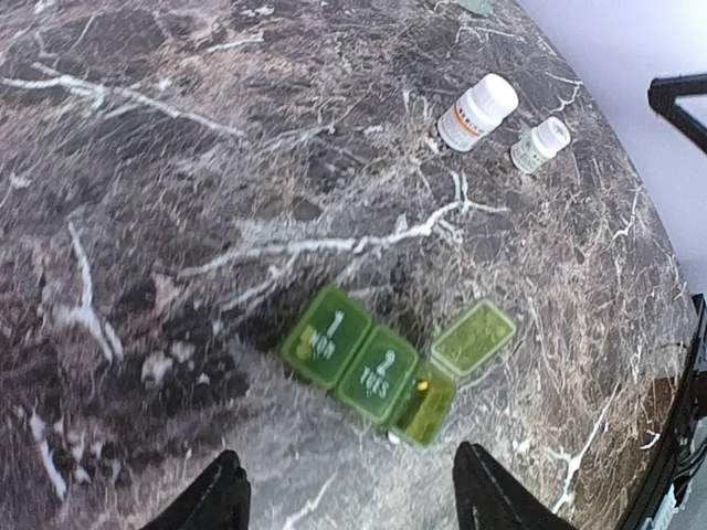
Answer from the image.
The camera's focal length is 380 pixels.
What is the lateral distance, with direction, from the gripper tips to the small white vial seen at (479, 110)?
Options: left: 0.086 m | right: 0.086 m
right: 0.086 m
In the wrist-mounted camera's picture, how far above or below the tool's aim does the small white vial seen at (479, 110) appear?
Options: up: 0.089 m | down: 0.089 m
up: 0.089 m
What distance along the pointing axis separates the jaws from the small white vial seen at (479, 110)?
Options: 0.113 m | 0.307 m | 0.187 m
0.187 m
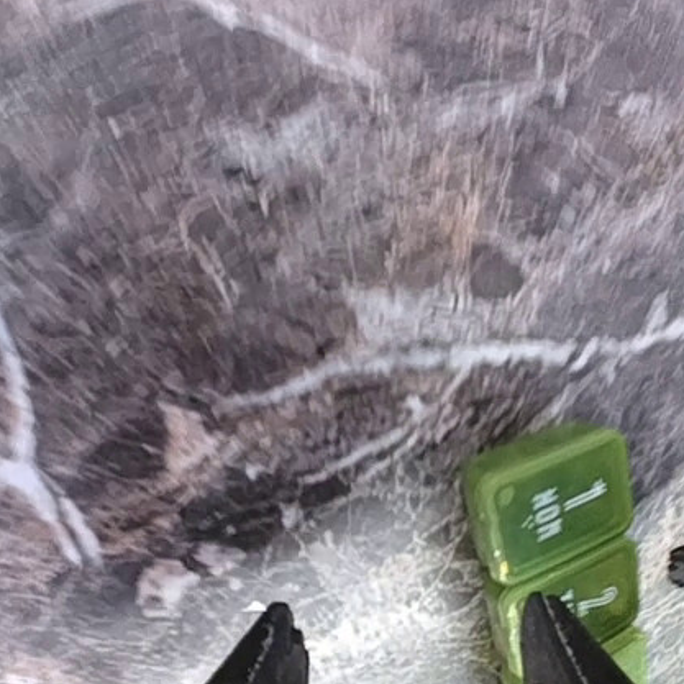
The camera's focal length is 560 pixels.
What is the lateral distance, with direction, from the gripper tips to the green pill organizer seen at (545, 496)?
Options: left: 0.029 m | right: 0.029 m
right: 0.029 m
In the wrist-mounted camera's picture, how far above or below the tool's aim does the green pill organizer seen at (545, 496) appear?
up: 0.005 m
What distance along the pointing axis separates the jaws from the green pill organizer seen at (545, 496)?
Options: 0.052 m | 0.031 m | 0.089 m
0.031 m
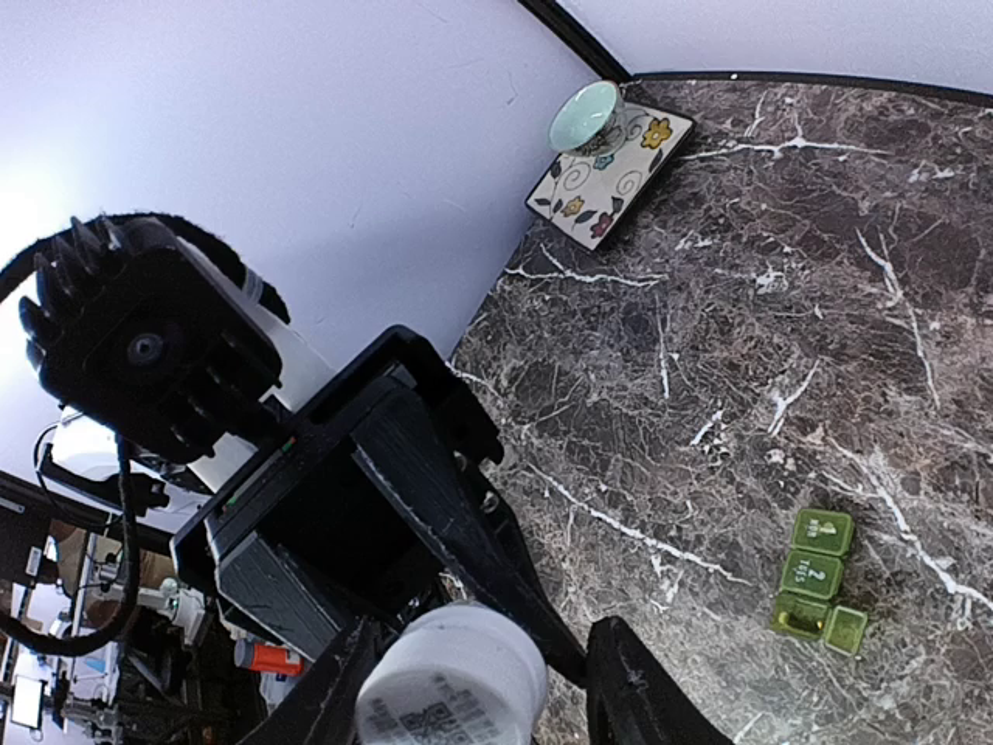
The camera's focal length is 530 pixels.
What is the lateral distance, with direction, from the gripper tips to the QR code seen at (436, 725)?
left: 0.006 m
